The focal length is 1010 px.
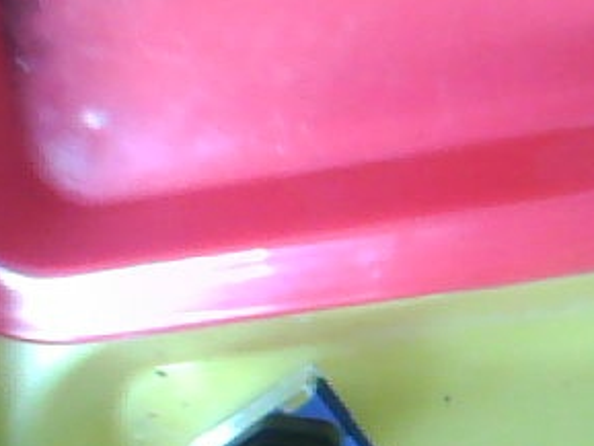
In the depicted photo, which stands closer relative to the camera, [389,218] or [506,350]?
[389,218]

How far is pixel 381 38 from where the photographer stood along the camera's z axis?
0.197 metres

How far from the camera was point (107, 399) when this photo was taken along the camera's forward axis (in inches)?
7.83

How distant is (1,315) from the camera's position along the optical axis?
174 millimetres

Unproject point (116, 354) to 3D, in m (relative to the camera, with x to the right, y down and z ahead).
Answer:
(-0.033, 0.024, 0.180)

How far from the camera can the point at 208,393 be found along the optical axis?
205mm

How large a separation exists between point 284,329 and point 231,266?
3.0cm

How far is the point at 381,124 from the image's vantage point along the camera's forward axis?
7.81 inches

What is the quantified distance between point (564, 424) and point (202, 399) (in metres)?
0.072

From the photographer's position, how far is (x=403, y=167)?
19.3cm

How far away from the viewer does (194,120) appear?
0.200 meters

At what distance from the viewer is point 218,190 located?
0.199 meters

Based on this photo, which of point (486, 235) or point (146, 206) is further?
point (146, 206)

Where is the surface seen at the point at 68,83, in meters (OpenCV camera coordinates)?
(-0.045, -0.028, 0.200)

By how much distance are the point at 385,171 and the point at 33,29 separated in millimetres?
74

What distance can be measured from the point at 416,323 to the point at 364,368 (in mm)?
14

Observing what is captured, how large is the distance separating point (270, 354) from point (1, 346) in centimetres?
5.5

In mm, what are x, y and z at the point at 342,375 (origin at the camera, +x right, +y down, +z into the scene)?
(9, 31, 204)

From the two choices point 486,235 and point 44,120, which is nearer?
point 486,235

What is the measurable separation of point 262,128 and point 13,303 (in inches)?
2.35

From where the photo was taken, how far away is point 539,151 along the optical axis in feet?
0.618
